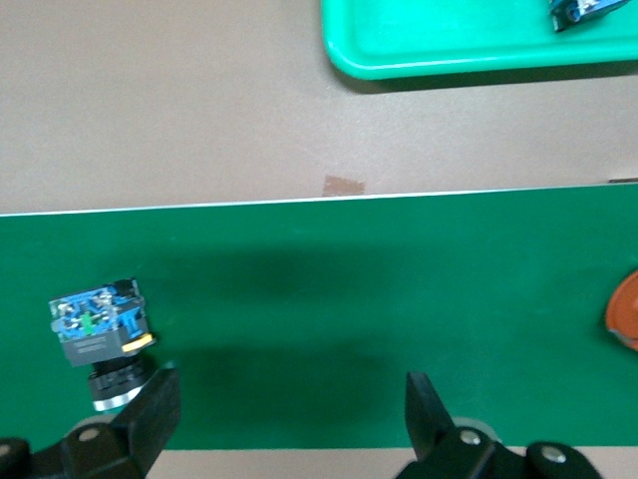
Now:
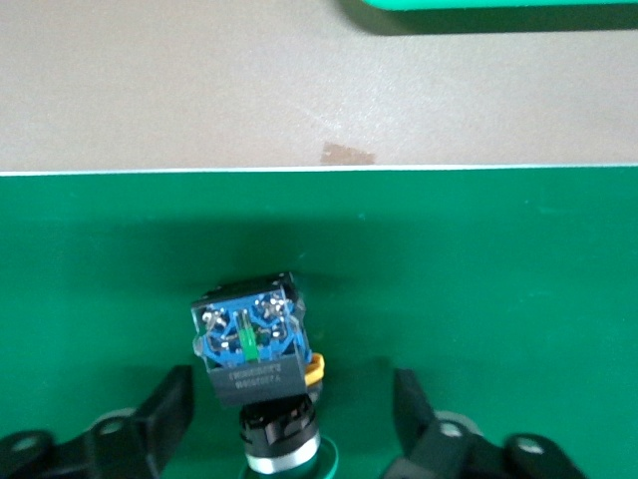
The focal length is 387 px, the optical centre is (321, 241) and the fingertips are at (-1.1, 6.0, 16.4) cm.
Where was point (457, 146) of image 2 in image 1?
[429, 175]
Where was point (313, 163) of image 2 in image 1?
[318, 192]
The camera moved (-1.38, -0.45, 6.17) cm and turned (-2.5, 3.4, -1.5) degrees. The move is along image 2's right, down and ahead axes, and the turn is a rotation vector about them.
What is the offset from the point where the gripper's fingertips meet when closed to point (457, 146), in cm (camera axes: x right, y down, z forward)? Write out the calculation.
In image 1: (429, 175)
Lens distortion: small
Corrected for the turn = (429, 175) rotated by (2.5, -3.4, 1.5) degrees = (407, 161)
Shift in x = 407 - 457 = -50 px
Pixels from centre = 407 - 321 = 86 px
Depth = (focal length * move right - pixels from centre * move ahead) / shift = (387 * (-1.38) - 86 * 6.17) / (-50) = (-534.06 - 530.62) / (-50) = -1064.68 / (-50) = 21.3 cm
Right of the camera = (x - centre x) * depth / focal length = (457 - 321) * 21.3 / 387 = 7.5 cm
Down from the camera = (y - centre y) * depth / focal length = (146 - 241) * 21.3 / 387 = -5.2 cm
From the fingertips = (right, down, depth) - fingertips = (7.5, -5.2, 21.3) - (-1.1, 6.0, 16.4) = (8.6, -11.2, 4.9) cm
Between the fingers? no
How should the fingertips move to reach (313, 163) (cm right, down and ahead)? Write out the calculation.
In image 1: (318, 192)
Lens distortion: small
Corrected for the turn = (318, 192) rotated by (2.5, -3.4, 1.5) degrees = (296, 174)
Shift in x = 296 - 313 = -17 px
Pixels from centre = 296 - 321 = -25 px
Depth = (focal length * move right - pixels from centre * move ahead) / shift = (387 * (-1.38) - (-25) * 6.17) / (-17) = (-534.06 - (-154.25)) / (-17) = -379.81 / (-17) = 22.3 cm
Right of the camera = (x - centre x) * depth / focal length = (313 - 321) * 22.3 / 387 = -0.5 cm
Down from the camera = (y - centre y) * depth / focal length = (163 - 241) * 22.3 / 387 = -4.5 cm
From the fingertips = (right, down, depth) - fingertips = (-0.5, -4.5, 22.3) - (-1.1, 6.0, 16.4) = (0.6, -10.5, 5.9) cm
Between the fingers? no
